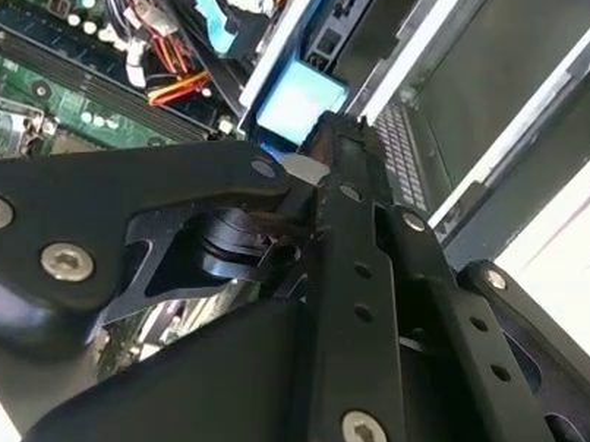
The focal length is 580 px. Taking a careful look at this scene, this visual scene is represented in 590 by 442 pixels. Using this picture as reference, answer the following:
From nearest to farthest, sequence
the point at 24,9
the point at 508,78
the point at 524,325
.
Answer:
the point at 524,325
the point at 508,78
the point at 24,9

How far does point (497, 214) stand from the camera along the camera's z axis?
0.640 feet

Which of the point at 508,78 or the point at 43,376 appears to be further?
the point at 508,78

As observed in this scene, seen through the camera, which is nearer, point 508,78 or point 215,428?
point 215,428

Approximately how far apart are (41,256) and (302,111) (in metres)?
0.135

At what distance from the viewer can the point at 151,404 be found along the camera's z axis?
0.210ft

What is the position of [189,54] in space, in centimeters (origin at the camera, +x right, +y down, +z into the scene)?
(-5.1, -8.1, 28.1)

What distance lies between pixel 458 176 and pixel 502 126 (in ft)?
0.101

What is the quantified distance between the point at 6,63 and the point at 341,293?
1.063ft

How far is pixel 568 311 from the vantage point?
451mm

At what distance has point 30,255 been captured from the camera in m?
0.069

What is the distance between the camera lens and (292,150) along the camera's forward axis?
0.671 feet

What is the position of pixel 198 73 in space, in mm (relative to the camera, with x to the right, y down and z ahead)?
(-46, -70, 274)

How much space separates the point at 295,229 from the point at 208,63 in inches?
6.71

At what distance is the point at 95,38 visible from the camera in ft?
1.034

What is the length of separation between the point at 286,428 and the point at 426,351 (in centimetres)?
3.4

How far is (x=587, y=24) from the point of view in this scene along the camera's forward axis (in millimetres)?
197

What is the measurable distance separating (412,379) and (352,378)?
19 millimetres

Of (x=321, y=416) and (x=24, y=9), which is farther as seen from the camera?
(x=24, y=9)

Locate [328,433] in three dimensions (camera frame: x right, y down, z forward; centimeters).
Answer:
(0.4, 2.2, 6.2)

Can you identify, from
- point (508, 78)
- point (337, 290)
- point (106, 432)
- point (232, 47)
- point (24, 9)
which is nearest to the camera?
point (106, 432)

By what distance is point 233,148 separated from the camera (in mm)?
113

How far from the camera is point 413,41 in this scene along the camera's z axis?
0.598 feet
